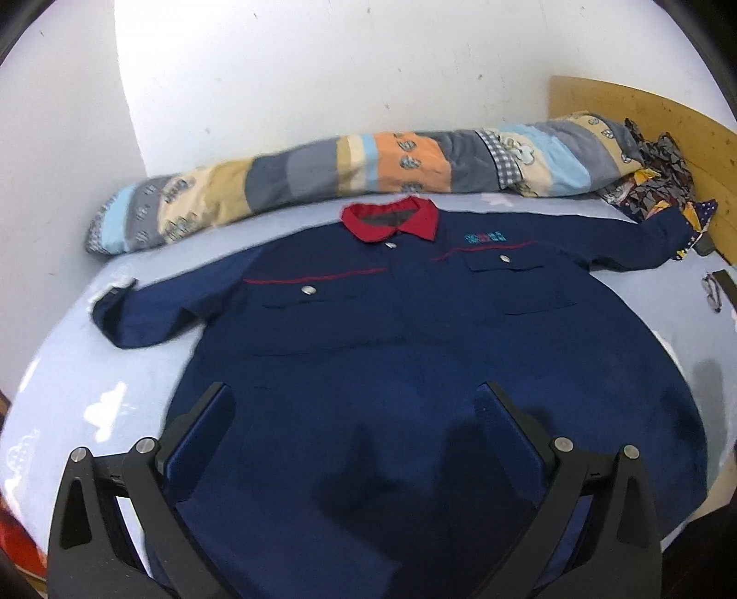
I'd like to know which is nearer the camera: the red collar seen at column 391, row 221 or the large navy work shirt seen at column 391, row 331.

large navy work shirt

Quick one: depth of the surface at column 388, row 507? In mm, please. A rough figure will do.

152

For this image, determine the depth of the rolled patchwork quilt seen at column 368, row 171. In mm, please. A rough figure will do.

577

